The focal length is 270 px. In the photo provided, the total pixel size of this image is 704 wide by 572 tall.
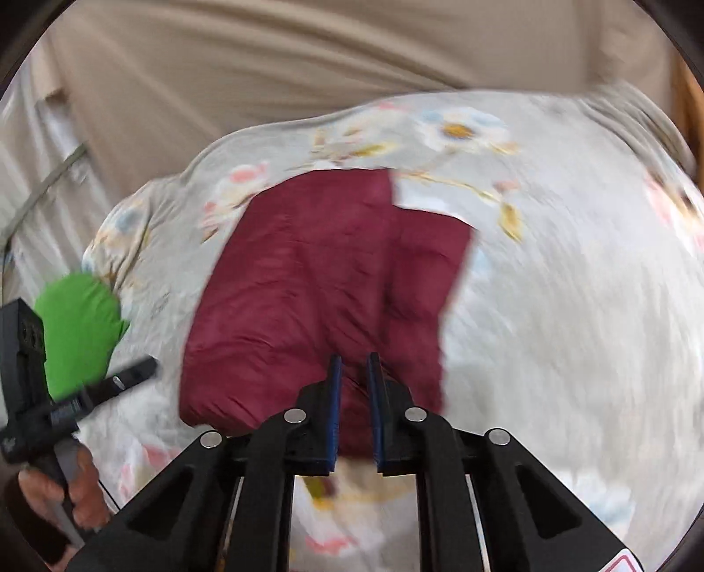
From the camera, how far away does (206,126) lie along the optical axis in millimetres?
516

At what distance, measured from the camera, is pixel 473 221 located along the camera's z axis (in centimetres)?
31.2

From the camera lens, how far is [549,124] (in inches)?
12.94

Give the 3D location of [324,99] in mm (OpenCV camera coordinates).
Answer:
(-64, -433, 480)

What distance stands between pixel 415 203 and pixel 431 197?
0.025 metres

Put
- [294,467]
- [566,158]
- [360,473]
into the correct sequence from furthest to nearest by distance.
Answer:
1. [566,158]
2. [360,473]
3. [294,467]

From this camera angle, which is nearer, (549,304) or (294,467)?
(294,467)

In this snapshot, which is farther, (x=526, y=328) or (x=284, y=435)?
(x=526, y=328)

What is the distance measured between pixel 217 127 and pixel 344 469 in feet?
2.438

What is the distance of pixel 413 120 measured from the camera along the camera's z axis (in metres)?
0.413

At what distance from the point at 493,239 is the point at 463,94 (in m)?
0.372

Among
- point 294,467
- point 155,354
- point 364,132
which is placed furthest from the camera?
point 364,132

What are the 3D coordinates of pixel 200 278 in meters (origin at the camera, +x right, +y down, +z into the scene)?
(-0.275, -0.034, 0.435)

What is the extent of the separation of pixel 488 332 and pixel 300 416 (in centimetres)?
21.2

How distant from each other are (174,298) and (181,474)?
0.488m

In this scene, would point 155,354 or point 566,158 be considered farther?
point 155,354

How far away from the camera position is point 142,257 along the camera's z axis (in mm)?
551

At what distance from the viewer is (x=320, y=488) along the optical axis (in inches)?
7.92

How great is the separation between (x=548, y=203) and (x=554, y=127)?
0.215 m

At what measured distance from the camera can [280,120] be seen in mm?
532

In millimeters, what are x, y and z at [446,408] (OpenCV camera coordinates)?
(80, 95, 211)

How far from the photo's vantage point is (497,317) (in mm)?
240

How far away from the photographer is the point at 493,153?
1.126 ft
